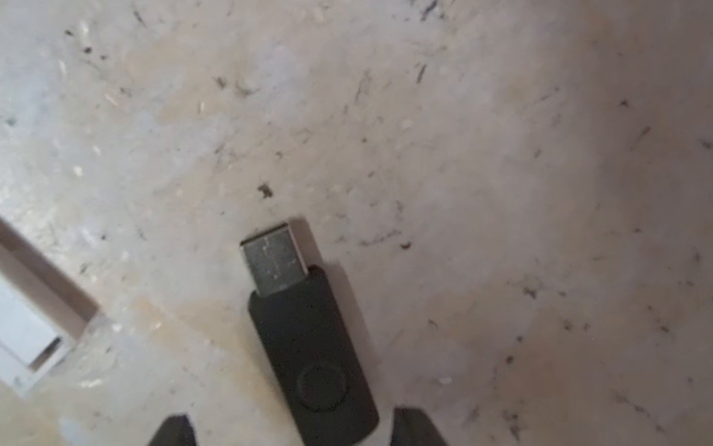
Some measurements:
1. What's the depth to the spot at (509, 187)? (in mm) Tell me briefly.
About 128 millimeters.
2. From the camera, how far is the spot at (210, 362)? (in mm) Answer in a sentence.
It's roughly 125 millimeters from the lens.
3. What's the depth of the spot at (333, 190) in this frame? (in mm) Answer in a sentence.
Its depth is about 119 millimeters.
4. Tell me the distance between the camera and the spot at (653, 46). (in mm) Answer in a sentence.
I'd estimate 125 millimeters.
